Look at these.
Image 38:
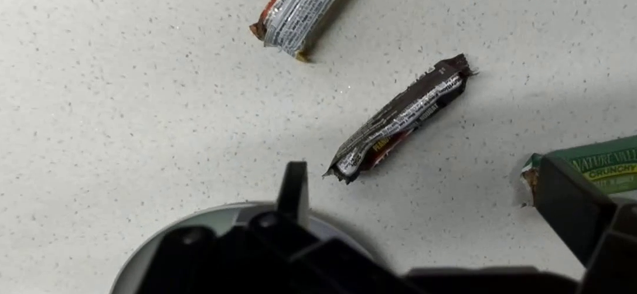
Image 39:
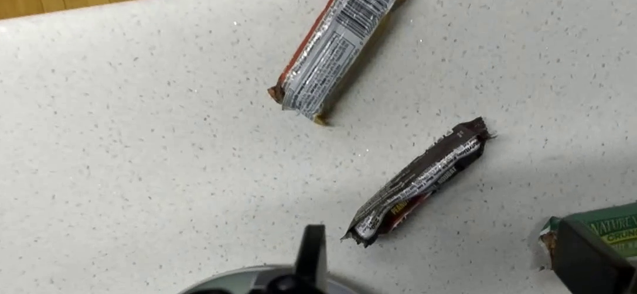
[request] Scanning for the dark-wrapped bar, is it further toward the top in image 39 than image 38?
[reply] No.
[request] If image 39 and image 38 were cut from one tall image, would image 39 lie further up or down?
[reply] Up.
